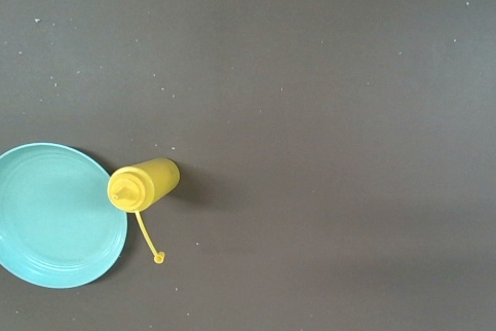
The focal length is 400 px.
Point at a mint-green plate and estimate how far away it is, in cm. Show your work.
Pixel: (50, 225)
Opposite edges: (18, 147), (80, 285)
Size in pixels = sqrt((80 - 18)^2 + (285 - 147)^2) = 151 px
Actual size ≈ 19.8 cm
Distance = focal length * actual size / size in pixels = 400 * 19.8 / 151 = 52.5 cm
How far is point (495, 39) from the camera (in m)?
0.512
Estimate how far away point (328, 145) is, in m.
0.535
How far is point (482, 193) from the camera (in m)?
0.557
